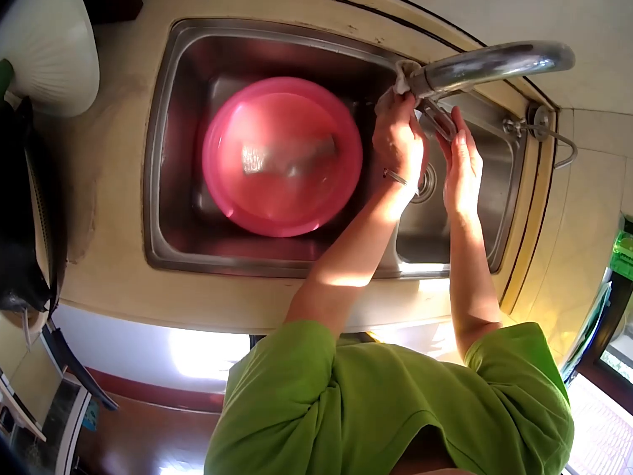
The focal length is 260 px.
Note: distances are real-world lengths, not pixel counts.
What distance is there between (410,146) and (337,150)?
223mm

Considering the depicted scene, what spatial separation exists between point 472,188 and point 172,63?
44.1cm

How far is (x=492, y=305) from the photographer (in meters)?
0.302

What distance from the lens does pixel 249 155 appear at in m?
0.465

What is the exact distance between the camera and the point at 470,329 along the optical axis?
31.2 cm

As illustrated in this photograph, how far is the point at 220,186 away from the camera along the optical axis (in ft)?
1.465

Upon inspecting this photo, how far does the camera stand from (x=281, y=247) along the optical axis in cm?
50.1

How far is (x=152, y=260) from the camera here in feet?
1.075

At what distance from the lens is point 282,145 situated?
46.1 centimetres

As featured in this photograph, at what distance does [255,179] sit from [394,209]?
0.952 feet

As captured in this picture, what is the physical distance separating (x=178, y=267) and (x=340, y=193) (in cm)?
31.8

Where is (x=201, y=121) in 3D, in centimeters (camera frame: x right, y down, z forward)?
(-23.1, -22.5, 43.4)

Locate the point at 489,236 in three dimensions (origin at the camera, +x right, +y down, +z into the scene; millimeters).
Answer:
(418, 1, 524)

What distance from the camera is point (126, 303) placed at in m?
0.325

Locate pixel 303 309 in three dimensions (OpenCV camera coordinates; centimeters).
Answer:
(-1.5, 8.3, 29.1)

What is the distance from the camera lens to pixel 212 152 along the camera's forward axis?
41.8cm
